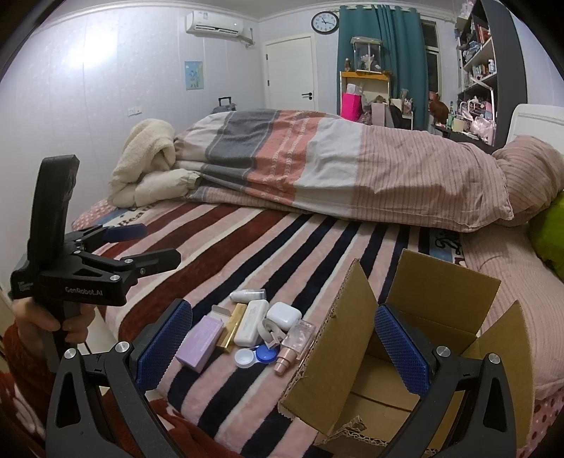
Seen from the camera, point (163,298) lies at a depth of 36.4 centimeters.
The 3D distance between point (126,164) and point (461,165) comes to 106.4 centimeters.
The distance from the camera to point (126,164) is 63.0 centimeters.
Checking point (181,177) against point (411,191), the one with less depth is point (411,191).
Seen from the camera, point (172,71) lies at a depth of 167.2 centimeters.
